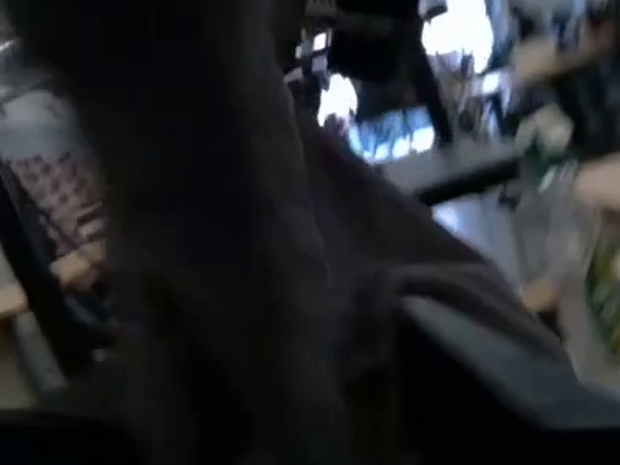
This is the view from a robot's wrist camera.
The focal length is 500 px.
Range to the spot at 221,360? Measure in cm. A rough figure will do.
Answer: 7 cm
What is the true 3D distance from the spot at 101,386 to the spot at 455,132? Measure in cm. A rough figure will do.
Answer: 166 cm
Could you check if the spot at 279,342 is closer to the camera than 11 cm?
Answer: yes
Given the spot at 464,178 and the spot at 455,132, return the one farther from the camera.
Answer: the spot at 455,132
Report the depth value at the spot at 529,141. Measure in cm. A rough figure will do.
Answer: 58 cm
